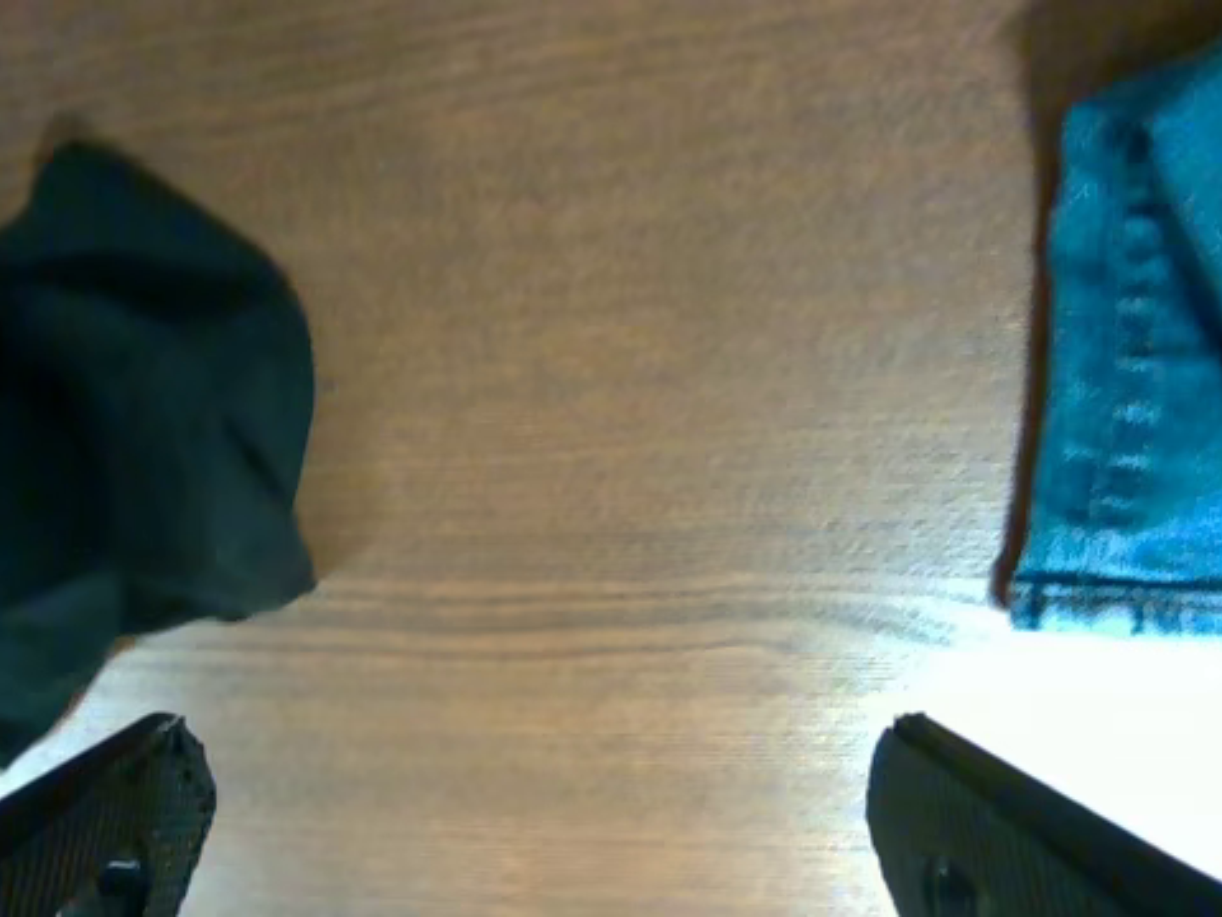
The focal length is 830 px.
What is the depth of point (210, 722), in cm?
30.3
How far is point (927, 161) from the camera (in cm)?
21.5
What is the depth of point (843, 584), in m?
0.248
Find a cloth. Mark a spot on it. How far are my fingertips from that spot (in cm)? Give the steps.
Where the fingertips would meet: pixel (532, 760), depth ≈ 9.5 cm
Cloth: pixel (1195, 469), depth ≈ 21.2 cm
Forward = object depth − fingertip depth = 21.2 − 9.5 = 11.7 cm
Right of the fingertips ≈ 17.1 cm
Down from the fingertips ≈ -3.1 cm
Distance = √(forward² + right² + down²) = √(11.7² + 17.1² + (-3.1)²) = 21.0 cm
